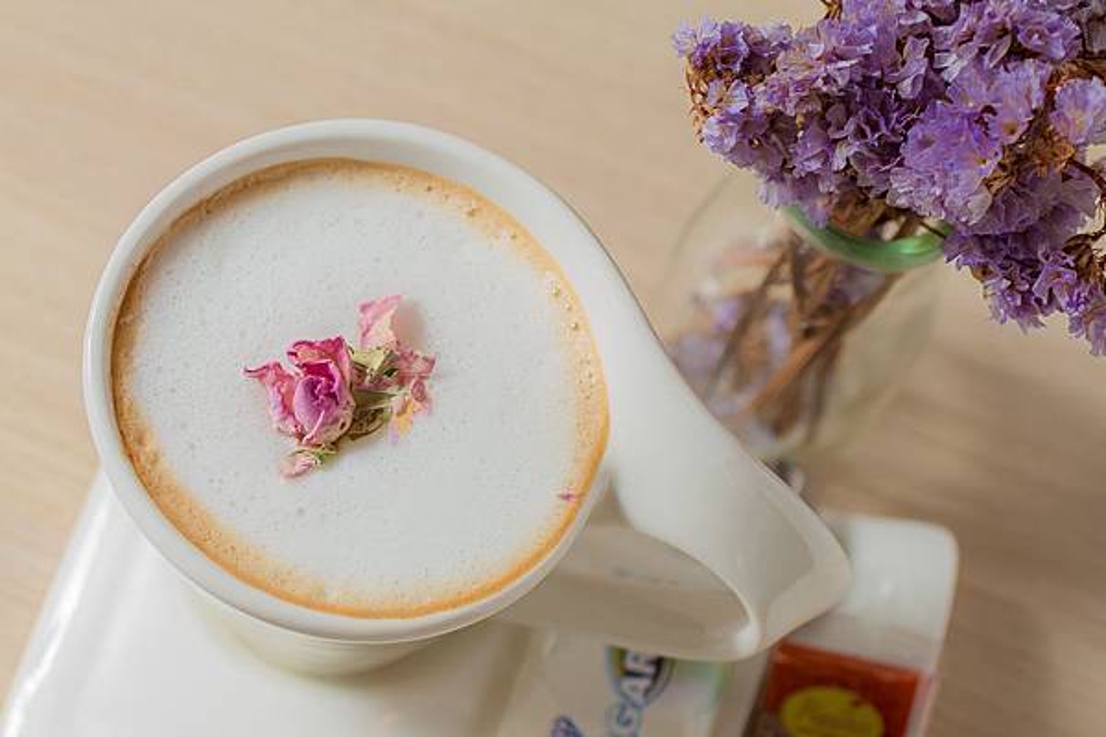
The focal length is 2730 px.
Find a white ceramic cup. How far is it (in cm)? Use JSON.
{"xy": [655, 463], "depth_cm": 46.8}
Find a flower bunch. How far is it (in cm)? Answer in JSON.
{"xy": [345, 387], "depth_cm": 46.1}
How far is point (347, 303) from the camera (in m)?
0.475
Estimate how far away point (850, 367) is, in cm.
60.0
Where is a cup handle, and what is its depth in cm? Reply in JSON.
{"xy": [688, 540], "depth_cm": 47.2}
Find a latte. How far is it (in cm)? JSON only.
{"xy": [375, 483], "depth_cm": 46.4}
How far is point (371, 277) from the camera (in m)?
0.478
